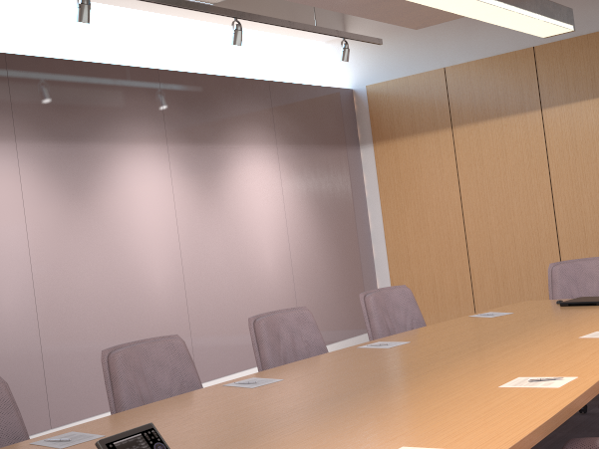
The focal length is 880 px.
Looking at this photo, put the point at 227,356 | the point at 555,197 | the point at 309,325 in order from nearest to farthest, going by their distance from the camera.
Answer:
the point at 309,325, the point at 227,356, the point at 555,197

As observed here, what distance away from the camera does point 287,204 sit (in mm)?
9450

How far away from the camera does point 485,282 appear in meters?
9.70

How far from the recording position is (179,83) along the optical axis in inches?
331

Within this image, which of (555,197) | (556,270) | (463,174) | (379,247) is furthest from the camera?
(379,247)

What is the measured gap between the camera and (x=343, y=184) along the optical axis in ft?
33.7

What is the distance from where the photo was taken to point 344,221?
33.5ft

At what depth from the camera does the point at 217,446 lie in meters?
2.76

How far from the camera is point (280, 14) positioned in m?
9.71

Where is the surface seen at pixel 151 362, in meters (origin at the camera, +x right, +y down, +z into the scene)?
(-0.71, 0.67, 4.34)

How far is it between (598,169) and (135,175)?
4.58 m

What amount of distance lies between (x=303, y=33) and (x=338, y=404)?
25.1 ft

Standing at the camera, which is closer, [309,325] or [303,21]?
[309,325]

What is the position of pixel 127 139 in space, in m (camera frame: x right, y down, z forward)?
(-1.49, -0.74, 7.84)

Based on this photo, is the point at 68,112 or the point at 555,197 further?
the point at 555,197

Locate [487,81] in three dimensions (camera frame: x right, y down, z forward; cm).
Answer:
(206, -157, 951)

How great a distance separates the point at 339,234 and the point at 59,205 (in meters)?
3.74

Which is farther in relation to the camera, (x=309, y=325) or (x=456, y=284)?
(x=456, y=284)

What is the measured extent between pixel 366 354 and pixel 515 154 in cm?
565

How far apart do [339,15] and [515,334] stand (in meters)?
7.03

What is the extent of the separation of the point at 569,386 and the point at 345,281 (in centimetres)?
723

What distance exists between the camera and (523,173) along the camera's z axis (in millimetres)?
9327

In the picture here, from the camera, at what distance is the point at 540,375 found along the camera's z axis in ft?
10.3
